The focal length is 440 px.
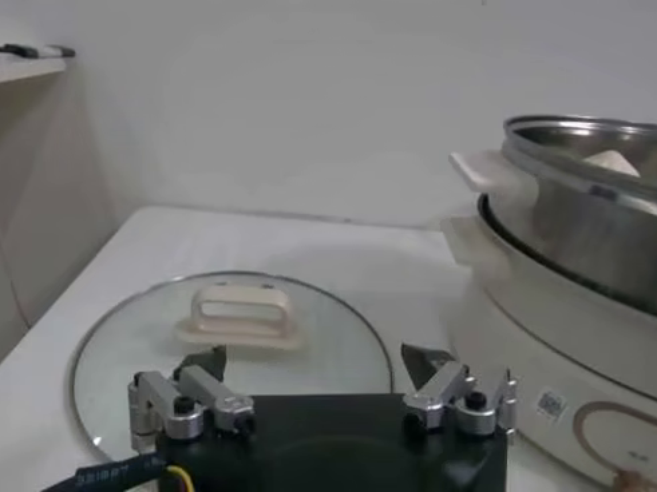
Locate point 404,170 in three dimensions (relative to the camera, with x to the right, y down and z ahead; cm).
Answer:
(11.4, -11.4, 68.0)

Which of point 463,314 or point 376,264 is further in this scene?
point 376,264

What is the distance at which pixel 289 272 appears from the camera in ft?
1.81

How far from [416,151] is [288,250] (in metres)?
0.25

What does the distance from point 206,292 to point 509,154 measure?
270mm

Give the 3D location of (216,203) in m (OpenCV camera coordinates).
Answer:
(-0.180, -0.067, 0.689)

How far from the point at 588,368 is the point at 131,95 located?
0.63m

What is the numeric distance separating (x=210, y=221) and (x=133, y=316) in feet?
0.82

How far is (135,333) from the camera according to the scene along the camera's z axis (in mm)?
405

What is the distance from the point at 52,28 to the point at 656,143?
0.74 metres

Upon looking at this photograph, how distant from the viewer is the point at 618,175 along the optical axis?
0.27m

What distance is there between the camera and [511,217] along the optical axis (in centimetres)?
34.6

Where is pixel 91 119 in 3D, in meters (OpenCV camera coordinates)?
(-0.353, -0.188, 0.626)

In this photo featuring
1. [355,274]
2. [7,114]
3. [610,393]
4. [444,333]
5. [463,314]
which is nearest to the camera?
[610,393]

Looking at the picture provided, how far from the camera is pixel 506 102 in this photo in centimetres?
64.3

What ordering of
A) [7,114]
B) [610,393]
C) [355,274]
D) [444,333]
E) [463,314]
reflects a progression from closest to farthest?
[610,393]
[463,314]
[444,333]
[355,274]
[7,114]

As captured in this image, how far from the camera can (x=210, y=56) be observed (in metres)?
0.60

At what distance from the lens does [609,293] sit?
0.28 metres

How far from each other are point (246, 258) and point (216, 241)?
6.2 cm

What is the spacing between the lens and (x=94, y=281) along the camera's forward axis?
47.6cm

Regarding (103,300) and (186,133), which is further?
(186,133)

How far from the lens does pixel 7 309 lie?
74.9cm

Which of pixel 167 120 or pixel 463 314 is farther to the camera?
pixel 167 120
